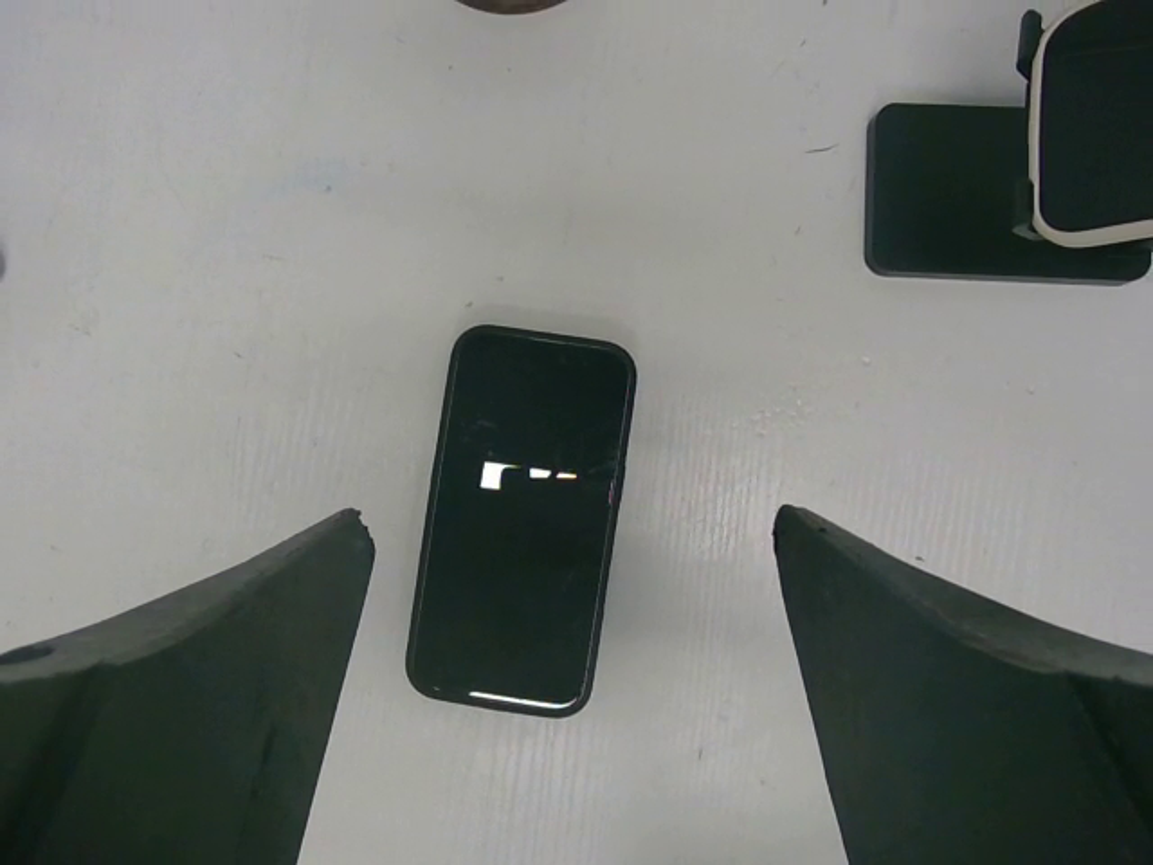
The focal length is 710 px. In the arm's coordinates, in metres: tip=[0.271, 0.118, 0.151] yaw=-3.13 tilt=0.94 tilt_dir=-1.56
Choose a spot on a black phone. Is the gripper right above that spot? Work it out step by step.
Black phone: pixel (537, 404)
Spot straight below the gripper: (578, 504)
Error right in the picture ≈ -0.016 m
Error up in the picture ≈ 0.040 m
Picture right, in the arm's axes = (cos(yaw), sin(yaw)) = (cos(-3.13), sin(-3.13)) = (-1.000, -0.012)
Picture up, in the arm's axes = (-sin(yaw), cos(yaw)) = (0.012, -1.000)
Move = error right * picture right + error up * picture up = -0.016 * (-1.000, -0.012) + 0.040 * (0.012, -1.000) = (0.016, -0.040) m
Target = tip + move = (0.271, 0.118) + (0.016, -0.040) = (0.287, 0.078) m
Distance to move = sqrt(0.016^2 + (-0.040)^2) = 0.043 m
Lined up (within 0.02 m)? 0.043 >= 0.02, so no
